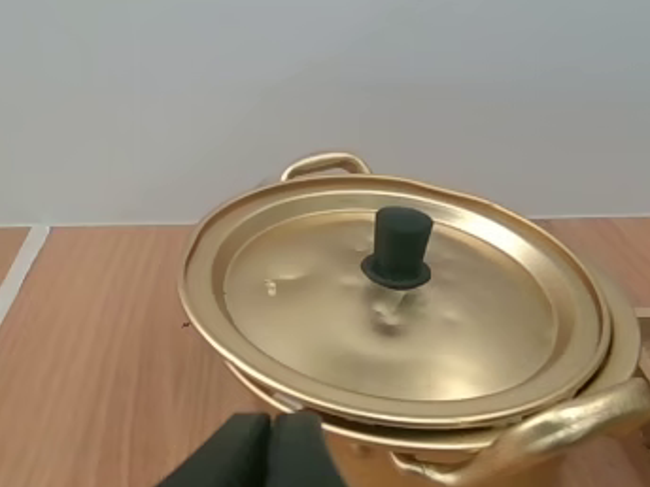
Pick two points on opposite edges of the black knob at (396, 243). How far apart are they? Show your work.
Real size ≈ 3.2 cm
Endpoints: (395, 289), (398, 206)
Size in the image = √((398 - 395)² + (289 - 206)²) = 83 px
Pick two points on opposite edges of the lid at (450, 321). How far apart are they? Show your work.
Real size ≈ 16.7 cm
Endpoints: (194, 235), (594, 370)
Size in the image = √((594 - 194)² + (370 - 235)²) = 422 px
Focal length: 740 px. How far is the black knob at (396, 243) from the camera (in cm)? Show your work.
Distance from the camera = focal length · real size / size in the image = 740 · 3.2 / 83 = 28.5 cm
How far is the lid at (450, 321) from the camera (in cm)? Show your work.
Distance from the camera = focal length · real size / size in the image = 740 · 16.7 / 422 = 29.3 cm
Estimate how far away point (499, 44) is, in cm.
44.5
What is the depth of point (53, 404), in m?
0.336
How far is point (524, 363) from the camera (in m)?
0.256
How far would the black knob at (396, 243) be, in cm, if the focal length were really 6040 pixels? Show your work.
Distance from the camera = focal length · real size / size in the image = 6040 · 3.2 / 83 = 232.9 cm
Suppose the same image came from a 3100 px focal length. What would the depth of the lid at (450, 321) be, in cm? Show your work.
Distance from the camera = focal length · real size / size in the image = 3100 · 16.7 / 422 = 122.7 cm
